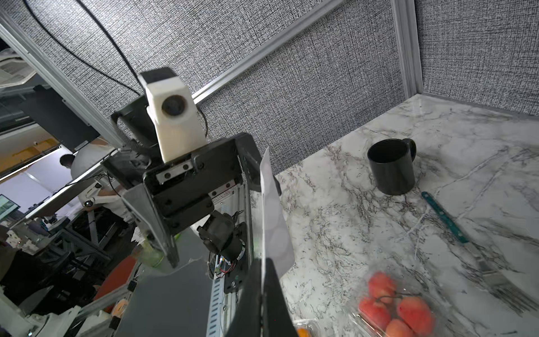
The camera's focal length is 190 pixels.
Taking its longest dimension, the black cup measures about 0.124 metres.
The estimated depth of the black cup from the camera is 0.470 metres.
